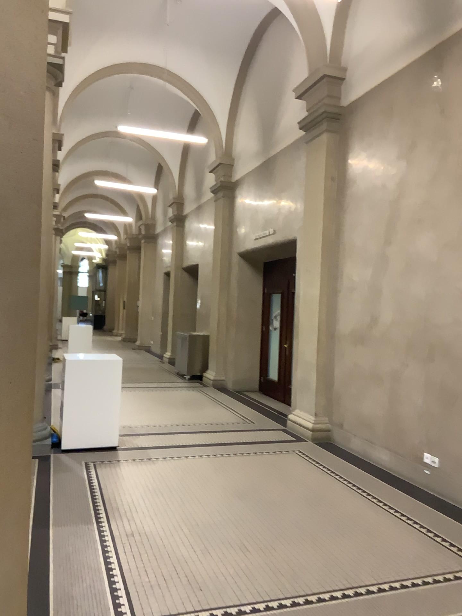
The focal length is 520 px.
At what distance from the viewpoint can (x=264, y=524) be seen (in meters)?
3.85

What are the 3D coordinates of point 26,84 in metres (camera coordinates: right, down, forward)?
(-0.62, -0.66, 1.58)

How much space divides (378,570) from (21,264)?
2908 mm

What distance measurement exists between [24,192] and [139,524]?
2919 millimetres

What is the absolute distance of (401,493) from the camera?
4.73 meters

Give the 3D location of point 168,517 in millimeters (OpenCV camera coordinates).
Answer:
(-465, 1630, 3891)

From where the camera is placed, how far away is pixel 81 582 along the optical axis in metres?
2.95

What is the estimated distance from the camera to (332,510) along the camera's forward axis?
4.18 metres

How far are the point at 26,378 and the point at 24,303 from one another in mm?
229

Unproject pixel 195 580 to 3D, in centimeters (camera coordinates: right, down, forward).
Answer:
(-21, 164, 304)

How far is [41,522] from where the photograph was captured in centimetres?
370

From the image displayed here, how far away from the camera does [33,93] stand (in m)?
1.61

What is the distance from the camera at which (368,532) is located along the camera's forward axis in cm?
380

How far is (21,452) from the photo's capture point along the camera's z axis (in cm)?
151

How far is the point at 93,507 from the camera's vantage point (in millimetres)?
3988
